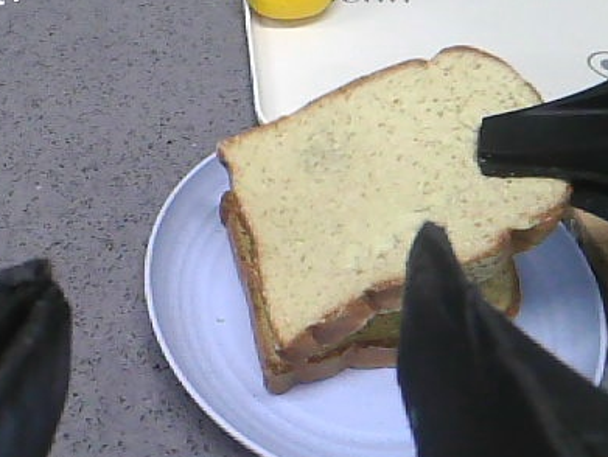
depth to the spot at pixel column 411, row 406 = 0.115 m
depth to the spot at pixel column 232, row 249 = 0.406 m
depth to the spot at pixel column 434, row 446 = 0.106 m
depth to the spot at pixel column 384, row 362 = 0.380 m
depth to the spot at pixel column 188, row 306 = 0.384 m
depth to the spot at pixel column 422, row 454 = 0.111 m
